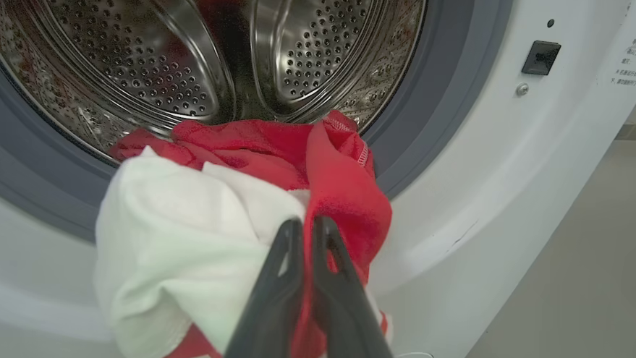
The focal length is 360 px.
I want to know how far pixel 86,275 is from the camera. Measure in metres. about 0.247 metres
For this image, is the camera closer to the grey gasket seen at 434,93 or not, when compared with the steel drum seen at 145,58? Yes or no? yes
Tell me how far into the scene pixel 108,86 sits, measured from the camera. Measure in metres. about 0.509 metres
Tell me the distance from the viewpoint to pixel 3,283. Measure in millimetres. about 230 millimetres
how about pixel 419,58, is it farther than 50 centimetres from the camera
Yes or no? no
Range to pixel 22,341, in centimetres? about 24.4 centimetres
